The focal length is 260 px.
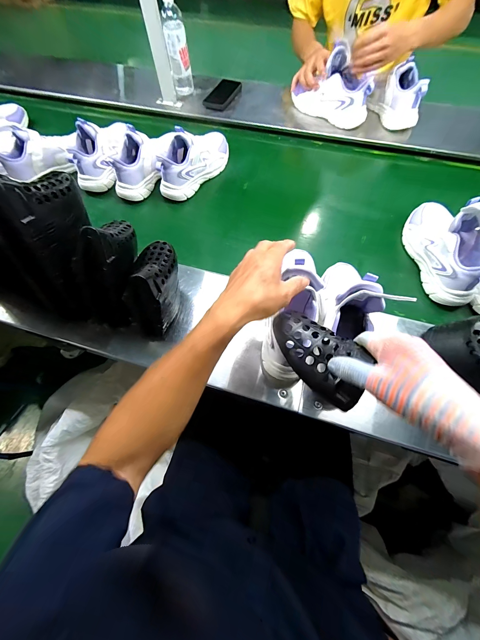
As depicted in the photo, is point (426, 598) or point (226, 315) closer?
point (226, 315)

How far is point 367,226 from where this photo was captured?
2.187ft

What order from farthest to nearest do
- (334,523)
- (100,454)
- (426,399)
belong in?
(334,523) > (100,454) > (426,399)

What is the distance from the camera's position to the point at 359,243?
2.106 feet

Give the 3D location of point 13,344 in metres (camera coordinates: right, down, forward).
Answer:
(-0.800, 0.085, 0.900)

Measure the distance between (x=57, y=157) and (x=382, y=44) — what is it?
0.89m

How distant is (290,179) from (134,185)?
1.431 ft

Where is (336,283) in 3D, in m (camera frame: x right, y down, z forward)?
(0.181, -0.068, 0.478)

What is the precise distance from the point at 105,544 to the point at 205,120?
1.08 m

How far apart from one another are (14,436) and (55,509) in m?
1.26

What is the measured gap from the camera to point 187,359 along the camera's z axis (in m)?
0.28

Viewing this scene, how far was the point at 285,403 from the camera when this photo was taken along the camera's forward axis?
23.67 inches

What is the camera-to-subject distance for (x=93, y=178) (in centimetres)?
69.5

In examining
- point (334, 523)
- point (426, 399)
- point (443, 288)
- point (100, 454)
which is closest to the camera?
point (426, 399)

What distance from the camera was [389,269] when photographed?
0.60 m

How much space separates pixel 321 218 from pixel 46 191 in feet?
1.97

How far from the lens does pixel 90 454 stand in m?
0.27

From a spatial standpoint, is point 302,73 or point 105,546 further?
point 302,73

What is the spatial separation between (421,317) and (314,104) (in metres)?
0.71

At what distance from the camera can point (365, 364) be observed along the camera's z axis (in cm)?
26.8

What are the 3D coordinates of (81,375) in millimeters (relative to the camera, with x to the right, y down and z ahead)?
(-538, 190, 866)

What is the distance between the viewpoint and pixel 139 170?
65.4 cm
